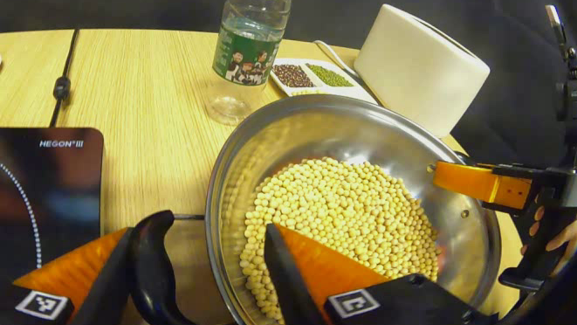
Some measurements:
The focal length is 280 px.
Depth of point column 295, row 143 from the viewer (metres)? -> 0.249 m.
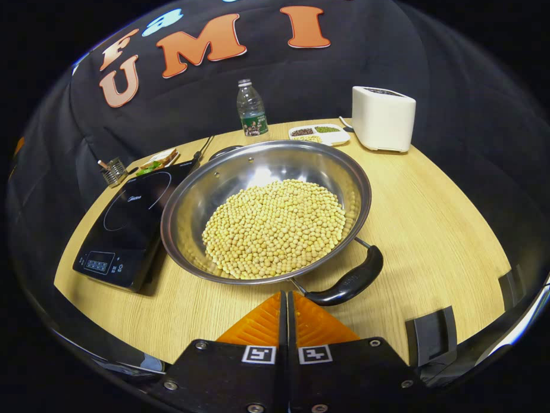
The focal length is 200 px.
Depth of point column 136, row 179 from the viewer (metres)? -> 0.403 m.
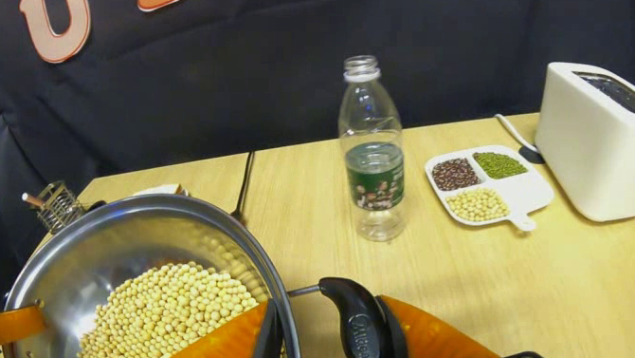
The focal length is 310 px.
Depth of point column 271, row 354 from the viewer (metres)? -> 0.099 m.
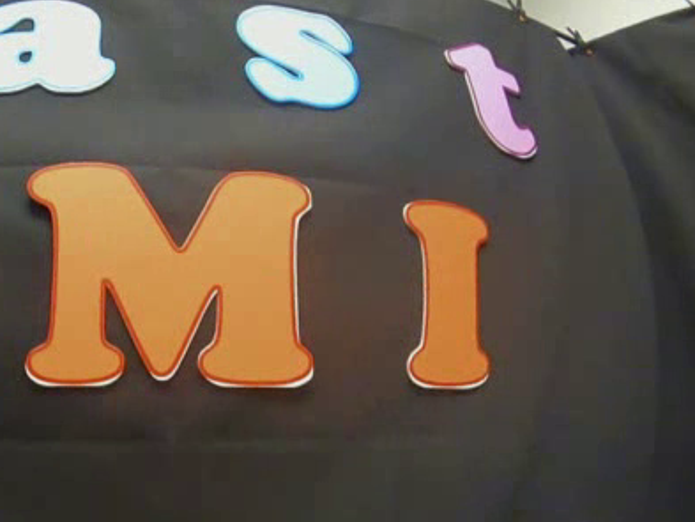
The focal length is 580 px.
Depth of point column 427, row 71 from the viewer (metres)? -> 0.997 m.
